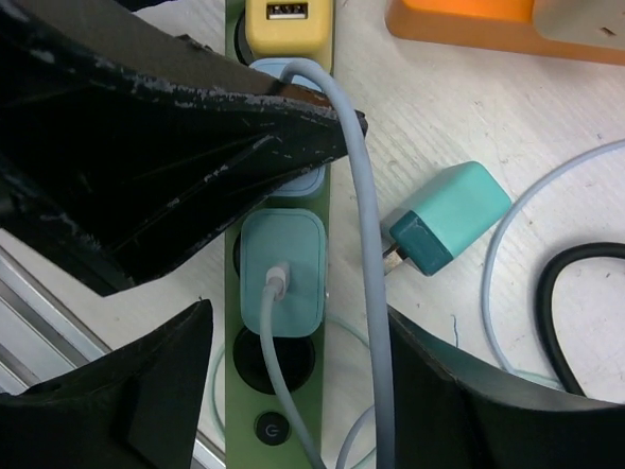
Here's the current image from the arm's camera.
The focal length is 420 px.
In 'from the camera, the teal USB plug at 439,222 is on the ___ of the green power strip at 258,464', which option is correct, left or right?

Right

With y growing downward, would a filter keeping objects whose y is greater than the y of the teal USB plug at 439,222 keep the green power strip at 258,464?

Yes

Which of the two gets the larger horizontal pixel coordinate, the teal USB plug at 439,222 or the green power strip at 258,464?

The teal USB plug

